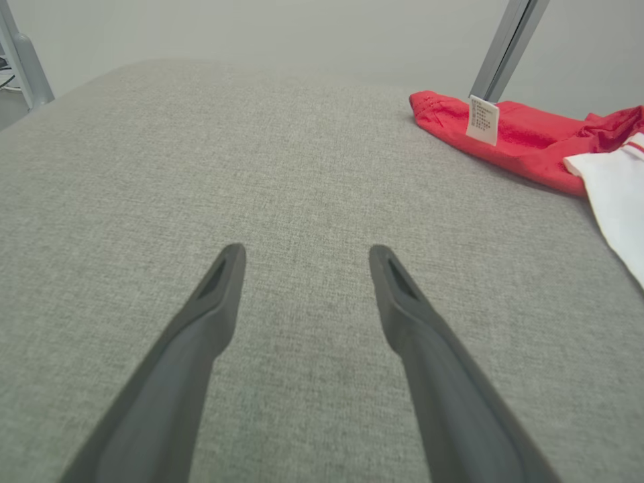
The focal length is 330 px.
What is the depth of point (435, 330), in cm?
7.1
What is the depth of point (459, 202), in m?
0.200
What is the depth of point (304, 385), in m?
0.121
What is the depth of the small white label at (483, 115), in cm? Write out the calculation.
Physical size ≈ 2.8 cm
Edges: (481, 141), (485, 100)
Size in pixels = √((485 - 481)² + (141 - 100)²) = 41 px
Distance = focal length × physical size / size in pixels = 330 × 2.8 / 41 = 22.5 cm
